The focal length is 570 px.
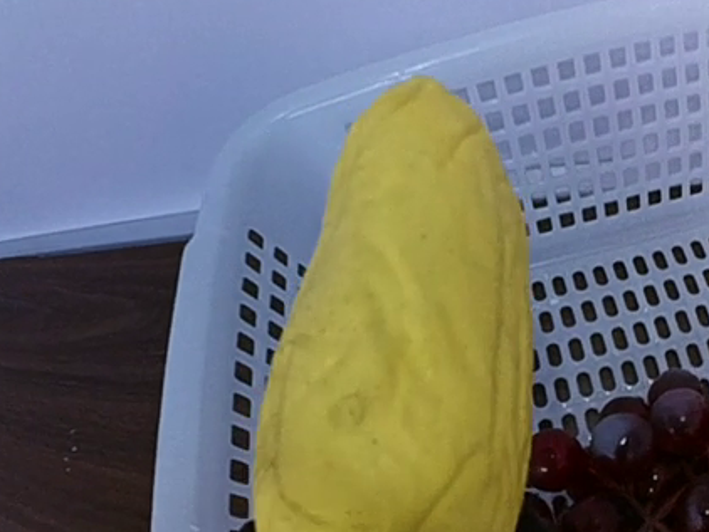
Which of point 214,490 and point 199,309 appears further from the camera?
point 199,309

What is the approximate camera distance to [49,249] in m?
0.41

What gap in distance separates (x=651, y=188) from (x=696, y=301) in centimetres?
5.4

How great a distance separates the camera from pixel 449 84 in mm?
201

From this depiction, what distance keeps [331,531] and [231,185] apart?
0.506 feet

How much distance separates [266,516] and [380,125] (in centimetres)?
6.7

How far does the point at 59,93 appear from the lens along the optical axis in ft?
0.96

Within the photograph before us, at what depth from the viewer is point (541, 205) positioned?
241mm

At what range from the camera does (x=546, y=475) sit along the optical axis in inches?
6.43

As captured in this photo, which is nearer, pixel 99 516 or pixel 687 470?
pixel 687 470

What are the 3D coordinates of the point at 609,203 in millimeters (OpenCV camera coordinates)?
(115, -27, 238)

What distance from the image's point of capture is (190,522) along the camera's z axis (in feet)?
0.44

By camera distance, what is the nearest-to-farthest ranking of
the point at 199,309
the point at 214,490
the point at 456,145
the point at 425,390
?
1. the point at 425,390
2. the point at 456,145
3. the point at 214,490
4. the point at 199,309

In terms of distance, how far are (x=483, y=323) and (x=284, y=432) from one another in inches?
1.23

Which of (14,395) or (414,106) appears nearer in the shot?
(414,106)

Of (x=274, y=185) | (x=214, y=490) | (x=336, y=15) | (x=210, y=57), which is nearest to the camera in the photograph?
(x=214, y=490)

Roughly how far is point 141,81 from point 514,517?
0.920 ft

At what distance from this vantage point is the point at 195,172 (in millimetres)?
333

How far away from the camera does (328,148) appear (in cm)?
21.6

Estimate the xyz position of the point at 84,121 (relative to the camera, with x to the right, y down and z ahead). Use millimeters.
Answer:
(-164, -85, 311)

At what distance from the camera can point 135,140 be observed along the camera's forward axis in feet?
1.04

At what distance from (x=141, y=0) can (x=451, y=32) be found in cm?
14.5

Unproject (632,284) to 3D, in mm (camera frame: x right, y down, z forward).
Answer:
(120, 9, 227)
